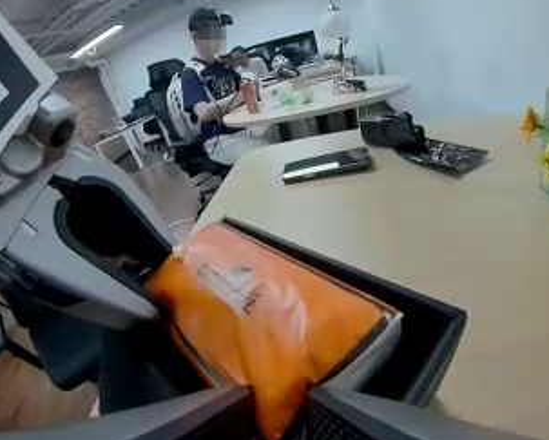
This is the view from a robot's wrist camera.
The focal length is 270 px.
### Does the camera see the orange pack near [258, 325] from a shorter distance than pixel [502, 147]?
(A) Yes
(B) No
(A) Yes

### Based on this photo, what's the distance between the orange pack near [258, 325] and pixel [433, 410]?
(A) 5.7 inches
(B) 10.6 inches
(A) 5.7 inches

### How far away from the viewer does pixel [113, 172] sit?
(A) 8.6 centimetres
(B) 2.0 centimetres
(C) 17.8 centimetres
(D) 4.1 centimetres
(C) 17.8 centimetres

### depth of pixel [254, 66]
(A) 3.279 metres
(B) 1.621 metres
(A) 3.279 metres

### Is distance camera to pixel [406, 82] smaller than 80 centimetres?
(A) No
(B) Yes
(A) No

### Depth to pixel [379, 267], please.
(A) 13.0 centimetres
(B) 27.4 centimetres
(B) 27.4 centimetres

